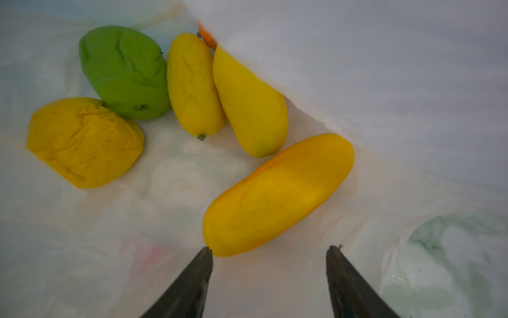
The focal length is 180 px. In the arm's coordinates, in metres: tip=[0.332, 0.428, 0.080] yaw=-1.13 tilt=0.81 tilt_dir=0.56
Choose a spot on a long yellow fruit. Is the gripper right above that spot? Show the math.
Long yellow fruit: pixel (277, 195)
Going straight down, the gripper lands at: (274, 241)
Error right in the picture ≈ 0.006 m
Error up in the picture ≈ 0.031 m
Picture right, in the arm's axes = (cos(yaw), sin(yaw)) = (cos(-1.13), sin(-1.13)) = (0.427, -0.904)
Picture up, in the arm's axes = (-sin(yaw), cos(yaw)) = (0.904, 0.427)
Move = error right × picture right + error up × picture up = 0.006 × (0.427, -0.904) + 0.031 × (0.904, 0.427) = (0.031, 0.008) m
Target = tip + move = (0.332, 0.428) + (0.031, 0.008) = (0.363, 0.436) m
Length of the move = √(0.031² + 0.008²) = 0.032 m
Lined up (within 0.02 m)? 0.032 ≥ 0.02, so no
